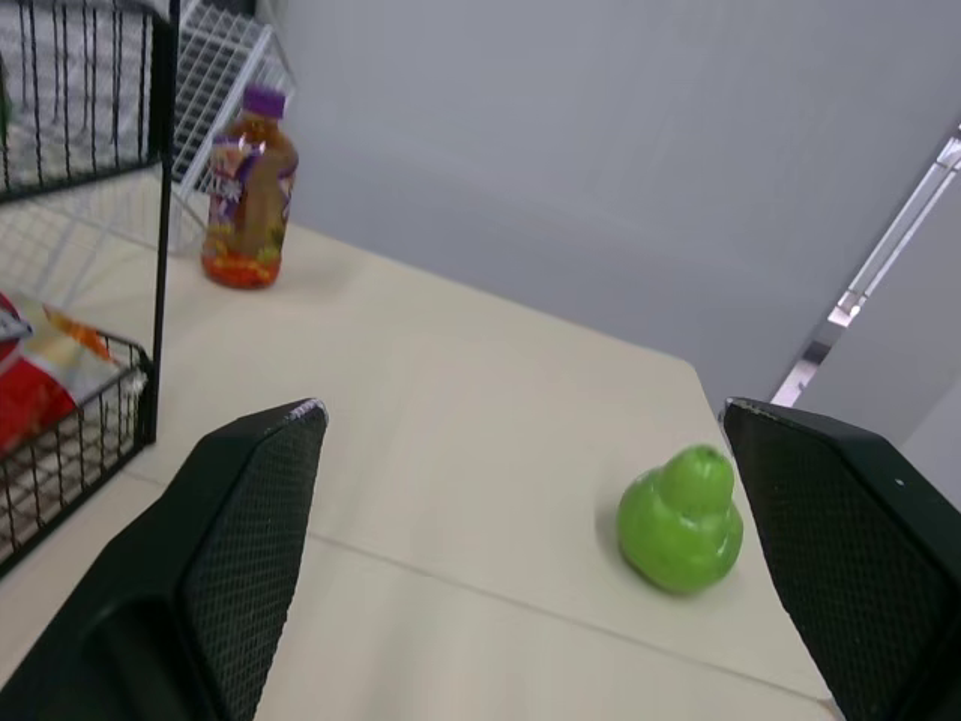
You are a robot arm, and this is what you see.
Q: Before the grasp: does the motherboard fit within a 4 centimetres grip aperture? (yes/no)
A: not found
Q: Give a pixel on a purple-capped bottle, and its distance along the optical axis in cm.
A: x=247, y=188, 43.0 centimetres
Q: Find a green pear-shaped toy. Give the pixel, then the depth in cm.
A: x=682, y=520, 30.7 centimetres
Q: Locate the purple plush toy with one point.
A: purple plush toy not visible
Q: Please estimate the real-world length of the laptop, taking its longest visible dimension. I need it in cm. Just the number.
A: no laptop in this image
